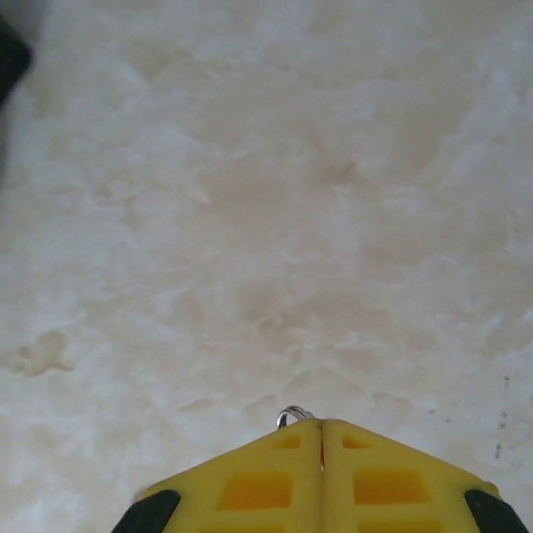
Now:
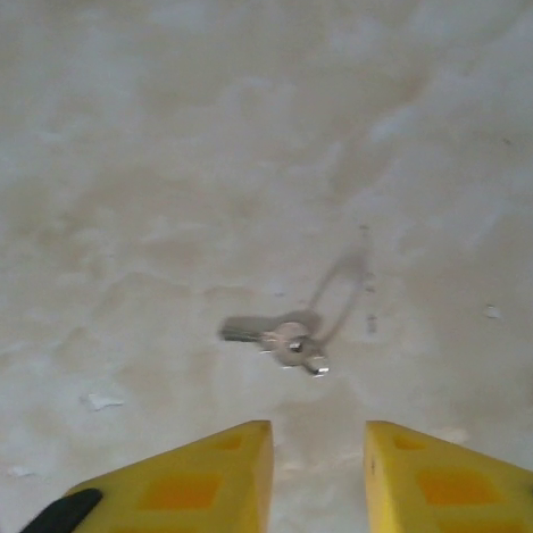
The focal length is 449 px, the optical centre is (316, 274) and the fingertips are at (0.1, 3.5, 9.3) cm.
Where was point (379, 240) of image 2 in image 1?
[516, 390]
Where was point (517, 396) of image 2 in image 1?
out of view
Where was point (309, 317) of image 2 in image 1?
[452, 435]
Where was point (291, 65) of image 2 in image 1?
[476, 255]
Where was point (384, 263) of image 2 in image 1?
[517, 408]
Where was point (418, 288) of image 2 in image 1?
out of view
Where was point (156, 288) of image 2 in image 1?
[338, 382]
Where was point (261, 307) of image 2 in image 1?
[416, 417]
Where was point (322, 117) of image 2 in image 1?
[491, 295]
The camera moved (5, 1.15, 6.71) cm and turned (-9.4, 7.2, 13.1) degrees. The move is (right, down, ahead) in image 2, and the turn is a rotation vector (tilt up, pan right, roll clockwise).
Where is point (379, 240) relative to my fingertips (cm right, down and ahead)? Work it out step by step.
Match in image 1: (516, 390)
Lens distortion: small
Corrected for the turn = (516, 390) rotated by (9.4, -7.2, -13.1) degrees = (460, 272)
Disparity in x = 460 - 379 = 81 px
Pixels from centre = 460 - 316 = 144 px
Depth = (focal length · move right - pixels from centre · move ahead) / disparity = (449 · 5 - 144 · 6.71) / 81 = (2245 - 966.24) / 81 = 1278.76 / 81 = 15.8 cm
Right of the camera = (x - centre x) · depth / focal length = (379 - 316) · 15.8 / 449 = 2.2 cm
Down from the camera = (y - centre y) · depth / focal length = (240 - 274) · 15.8 / 449 = -1.2 cm
Offset = (right, down, depth) - fingertips = (2.2, -1.2, 15.8) - (0.1, 3.5, 9.3) = (2.1, -4.7, 6.5) cm
If I closed now, would that point be between the fingertips? no
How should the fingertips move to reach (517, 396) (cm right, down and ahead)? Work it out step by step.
Match in image 1: out of view, so can't triangulate
Depth by eye ≈ 15.1 cm
Right of the camera = (x - centre x) · depth / focal length = (517 - 316) · 15.1 / 449 = 6.8 cm
Down from the camera = (y - centre y) · depth / focal length = (396 - 274) · 15.1 / 449 = 4.1 cm
Offset = (right, down, depth) - fingertips = (6.8, 4.1, 15.1) - (0.1, 3.5, 9.3) = (6.7, 0.6, 5.8) cm
If I closed now, would that point be between the fingertips? no
